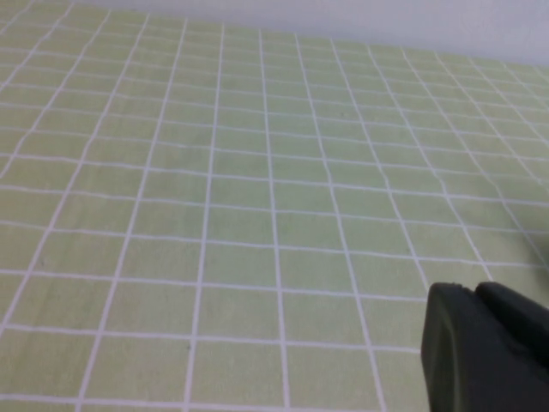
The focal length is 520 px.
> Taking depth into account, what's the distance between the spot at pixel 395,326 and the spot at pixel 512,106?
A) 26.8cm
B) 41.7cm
B)
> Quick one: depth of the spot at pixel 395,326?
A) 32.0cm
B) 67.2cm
A)
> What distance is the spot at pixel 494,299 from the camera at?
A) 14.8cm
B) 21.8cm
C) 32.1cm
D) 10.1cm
D)
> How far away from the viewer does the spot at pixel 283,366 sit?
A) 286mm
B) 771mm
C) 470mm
A)
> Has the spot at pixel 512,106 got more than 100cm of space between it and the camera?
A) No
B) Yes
A)
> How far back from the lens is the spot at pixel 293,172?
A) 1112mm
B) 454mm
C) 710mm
B)
